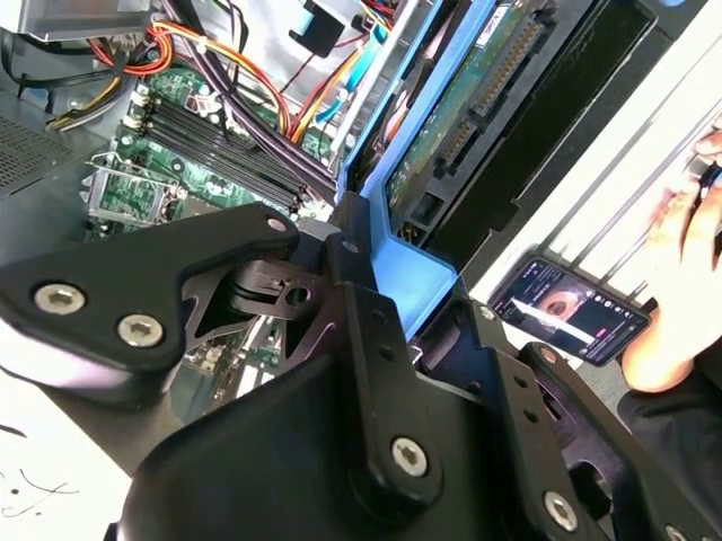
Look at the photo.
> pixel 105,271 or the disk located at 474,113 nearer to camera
pixel 105,271
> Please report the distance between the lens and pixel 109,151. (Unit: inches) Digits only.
14.5
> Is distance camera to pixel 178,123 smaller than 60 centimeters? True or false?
True.
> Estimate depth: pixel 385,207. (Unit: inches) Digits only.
5.5
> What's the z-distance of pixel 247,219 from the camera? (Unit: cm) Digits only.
10.5
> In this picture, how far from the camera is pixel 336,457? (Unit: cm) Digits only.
6.6
